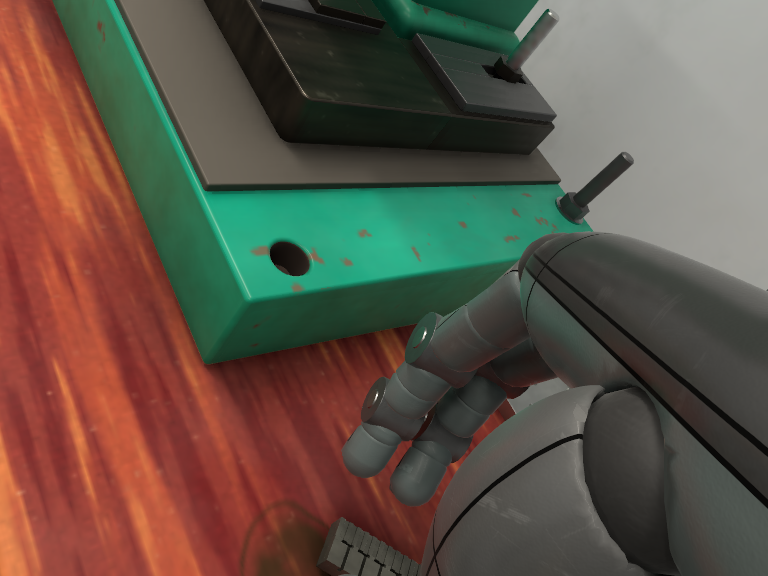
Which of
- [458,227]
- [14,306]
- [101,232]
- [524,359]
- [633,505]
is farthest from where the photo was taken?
[458,227]

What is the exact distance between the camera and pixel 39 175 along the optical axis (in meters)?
0.245

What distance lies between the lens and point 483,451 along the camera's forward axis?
0.320ft

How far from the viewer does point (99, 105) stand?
279mm

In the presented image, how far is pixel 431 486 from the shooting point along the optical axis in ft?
0.672

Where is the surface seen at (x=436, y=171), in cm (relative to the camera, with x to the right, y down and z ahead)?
(2.8, -6.3, 31.8)

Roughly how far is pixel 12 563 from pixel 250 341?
103mm

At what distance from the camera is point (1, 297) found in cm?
20.8

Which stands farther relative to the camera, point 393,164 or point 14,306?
point 393,164

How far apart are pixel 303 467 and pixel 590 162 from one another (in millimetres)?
467

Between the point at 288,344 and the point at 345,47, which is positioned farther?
the point at 345,47

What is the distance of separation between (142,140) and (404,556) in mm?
201

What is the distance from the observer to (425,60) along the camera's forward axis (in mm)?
329

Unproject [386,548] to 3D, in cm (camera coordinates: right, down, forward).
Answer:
(0.1, 9.8, 22.1)

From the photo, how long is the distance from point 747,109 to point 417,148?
33.1 centimetres

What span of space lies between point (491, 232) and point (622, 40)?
0.344 metres

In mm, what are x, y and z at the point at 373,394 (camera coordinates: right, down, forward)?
(-4, 37, 202)

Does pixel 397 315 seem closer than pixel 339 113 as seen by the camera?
No

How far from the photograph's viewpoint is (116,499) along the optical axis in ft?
0.623

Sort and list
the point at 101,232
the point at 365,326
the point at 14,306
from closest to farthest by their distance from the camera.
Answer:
the point at 14,306 → the point at 101,232 → the point at 365,326

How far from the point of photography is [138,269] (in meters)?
0.244

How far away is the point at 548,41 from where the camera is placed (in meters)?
0.600

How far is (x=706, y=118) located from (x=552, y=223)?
0.806ft
